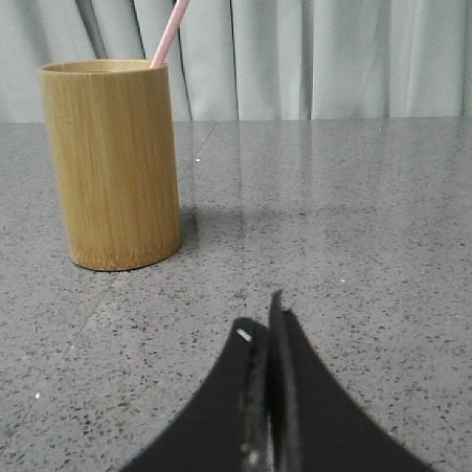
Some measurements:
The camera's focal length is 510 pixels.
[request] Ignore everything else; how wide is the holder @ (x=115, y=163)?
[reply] 8 cm
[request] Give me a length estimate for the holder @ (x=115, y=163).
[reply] 15 cm
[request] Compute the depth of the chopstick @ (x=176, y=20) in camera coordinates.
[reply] 33 cm
